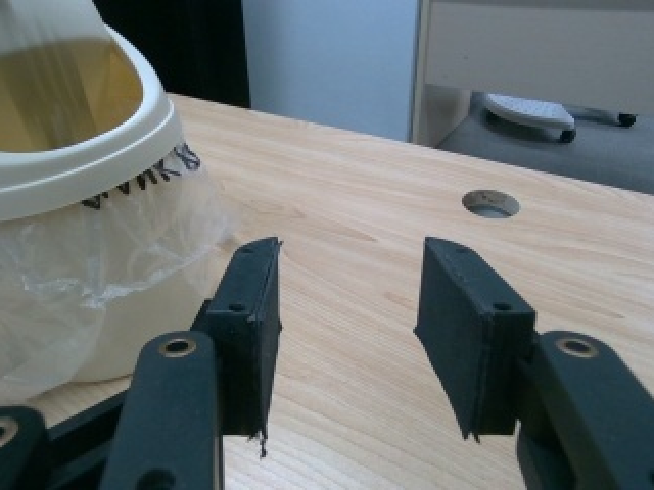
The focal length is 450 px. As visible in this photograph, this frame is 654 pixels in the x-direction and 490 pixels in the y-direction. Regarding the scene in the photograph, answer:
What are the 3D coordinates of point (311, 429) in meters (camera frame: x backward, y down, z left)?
(-0.234, 0.098, 0.008)

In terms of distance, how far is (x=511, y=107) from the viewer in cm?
185.2

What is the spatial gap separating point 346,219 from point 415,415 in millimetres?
194

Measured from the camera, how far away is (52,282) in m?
0.20

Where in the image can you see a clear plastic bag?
[68,276]

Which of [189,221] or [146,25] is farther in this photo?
[146,25]

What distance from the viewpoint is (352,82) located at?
5.444 ft

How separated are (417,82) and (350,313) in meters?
1.40

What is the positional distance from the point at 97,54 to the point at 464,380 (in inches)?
9.41

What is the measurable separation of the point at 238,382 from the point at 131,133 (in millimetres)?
167

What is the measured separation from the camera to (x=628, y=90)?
1220mm

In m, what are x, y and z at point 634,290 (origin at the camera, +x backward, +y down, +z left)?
(-0.306, 0.031, -0.209)

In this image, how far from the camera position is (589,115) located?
199.1 centimetres

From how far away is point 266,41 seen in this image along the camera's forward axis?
1768mm

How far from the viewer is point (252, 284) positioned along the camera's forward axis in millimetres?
82

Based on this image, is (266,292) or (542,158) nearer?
(266,292)

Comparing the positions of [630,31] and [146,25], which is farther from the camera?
[146,25]

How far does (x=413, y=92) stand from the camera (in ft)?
5.11
